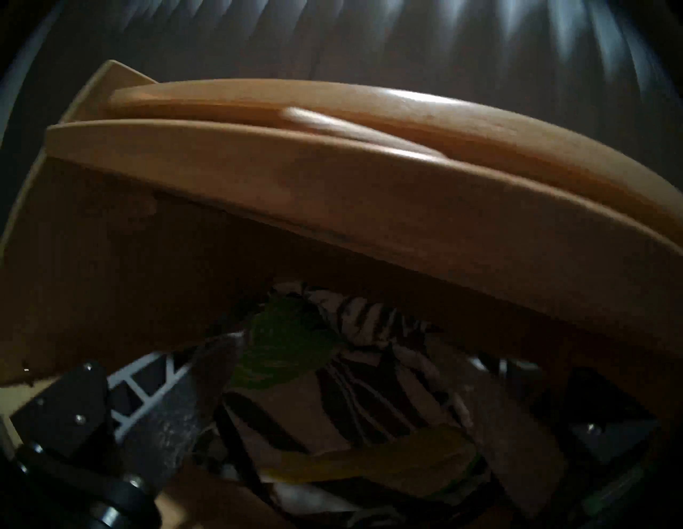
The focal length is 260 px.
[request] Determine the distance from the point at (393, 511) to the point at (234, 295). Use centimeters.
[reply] 24.9 centimeters
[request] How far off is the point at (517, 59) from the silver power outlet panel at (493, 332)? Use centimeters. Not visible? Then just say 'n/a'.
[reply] n/a
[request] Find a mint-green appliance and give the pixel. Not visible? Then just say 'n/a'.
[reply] n/a
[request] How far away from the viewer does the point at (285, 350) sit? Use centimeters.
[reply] 22.4 centimeters
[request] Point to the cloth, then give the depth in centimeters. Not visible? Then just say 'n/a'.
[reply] (369, 351), 21.2 centimeters
